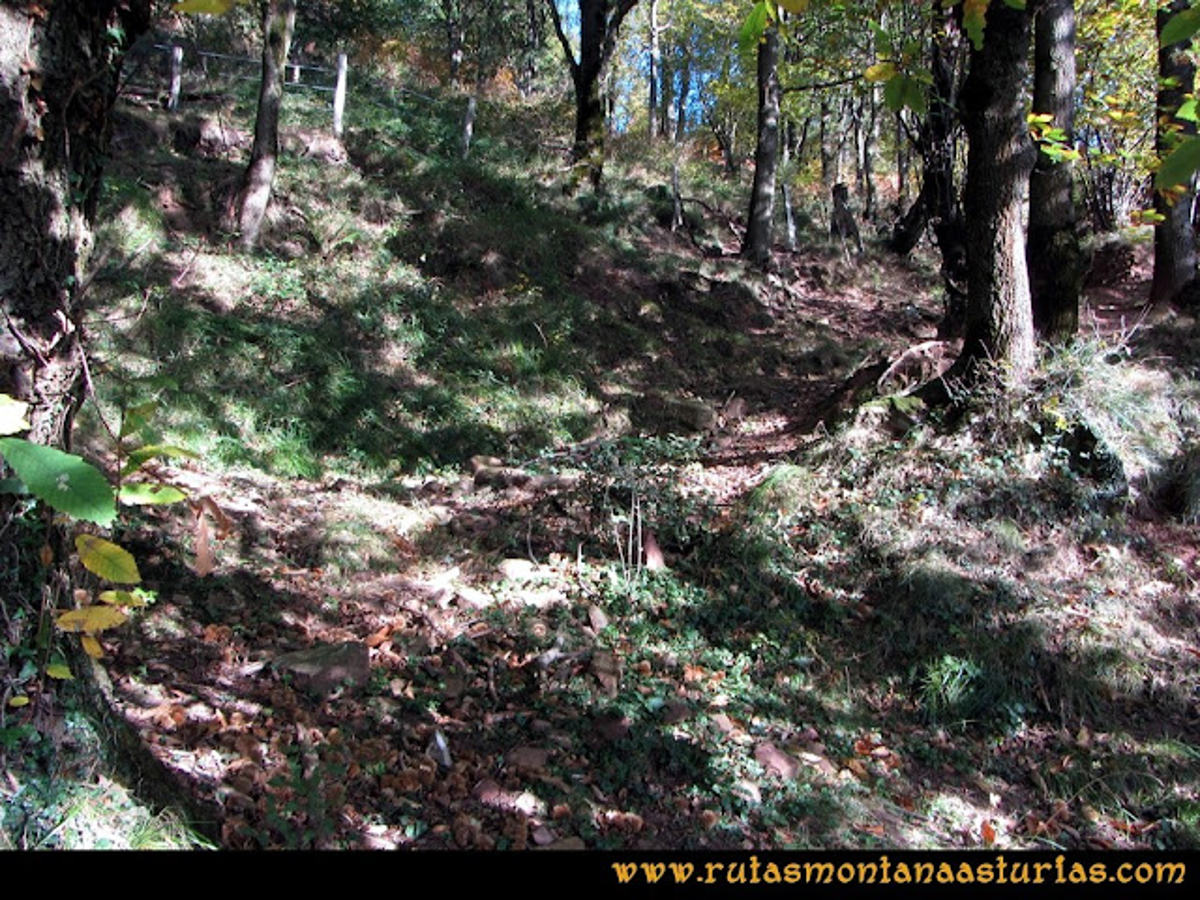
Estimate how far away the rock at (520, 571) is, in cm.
502.3
